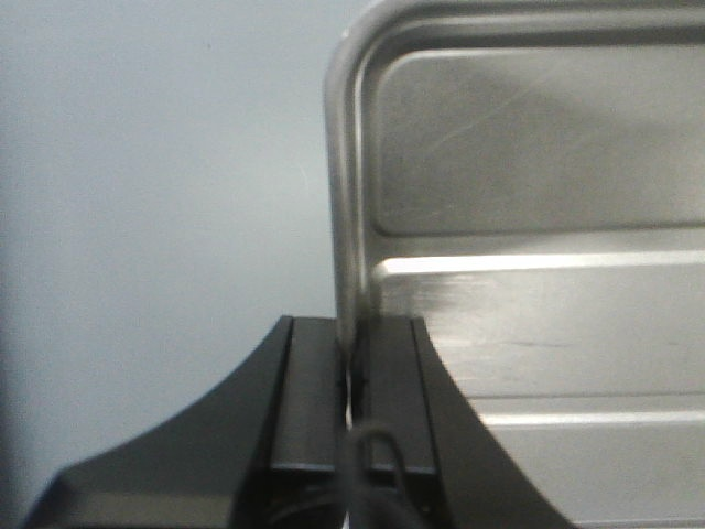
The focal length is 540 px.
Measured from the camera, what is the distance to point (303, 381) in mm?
97

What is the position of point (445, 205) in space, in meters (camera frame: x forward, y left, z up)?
(0.131, -0.026, 0.008)

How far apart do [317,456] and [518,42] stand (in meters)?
0.095

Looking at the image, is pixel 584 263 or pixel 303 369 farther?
pixel 584 263

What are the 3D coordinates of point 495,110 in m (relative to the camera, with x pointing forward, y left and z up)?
(0.124, -0.036, 0.030)

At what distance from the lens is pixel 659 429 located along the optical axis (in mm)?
158

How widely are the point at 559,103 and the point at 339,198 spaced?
0.055 m

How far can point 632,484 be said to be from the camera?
16.3cm

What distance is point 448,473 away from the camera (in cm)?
7.0

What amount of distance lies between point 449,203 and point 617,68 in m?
0.047

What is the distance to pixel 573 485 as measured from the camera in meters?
0.163

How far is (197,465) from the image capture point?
0.065 meters

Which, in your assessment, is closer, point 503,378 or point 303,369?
point 303,369

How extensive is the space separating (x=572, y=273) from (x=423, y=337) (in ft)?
0.171

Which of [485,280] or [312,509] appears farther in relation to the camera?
[485,280]

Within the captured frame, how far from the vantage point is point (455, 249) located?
0.136 m

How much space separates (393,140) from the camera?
126mm

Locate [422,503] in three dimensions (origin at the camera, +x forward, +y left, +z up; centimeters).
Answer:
(7.2, -1.1, -3.5)

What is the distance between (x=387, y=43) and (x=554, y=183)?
5.3 cm

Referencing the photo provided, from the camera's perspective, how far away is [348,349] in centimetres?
11.1
